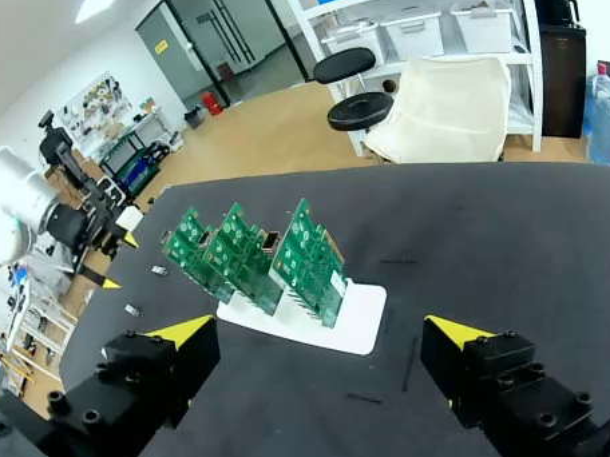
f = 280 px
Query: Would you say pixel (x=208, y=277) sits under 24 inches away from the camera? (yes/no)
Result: Yes.
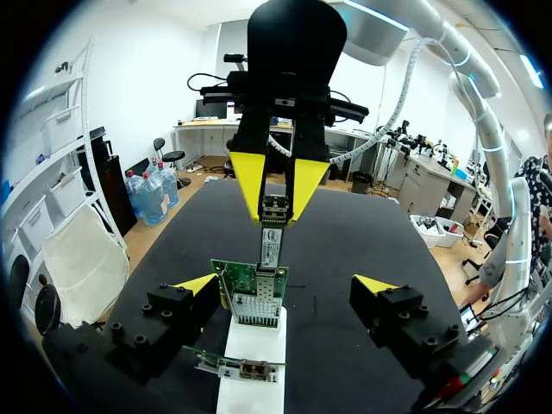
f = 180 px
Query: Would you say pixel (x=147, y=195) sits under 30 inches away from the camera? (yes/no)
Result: No.
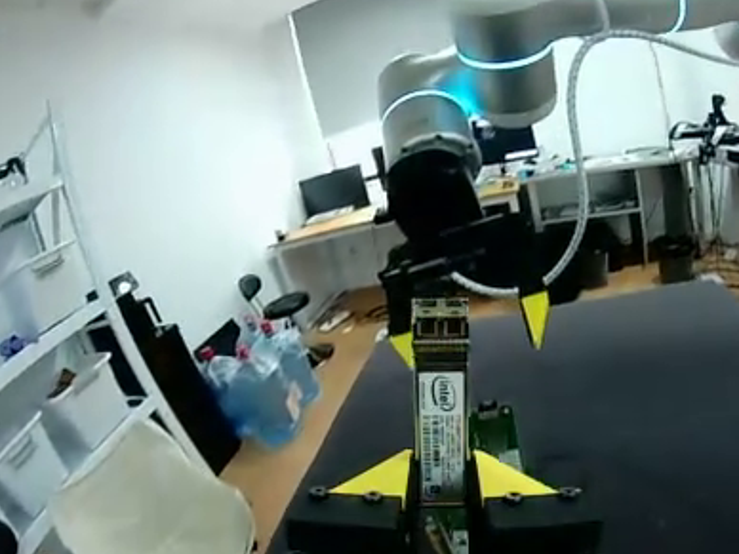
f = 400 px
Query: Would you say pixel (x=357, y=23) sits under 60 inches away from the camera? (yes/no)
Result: No.
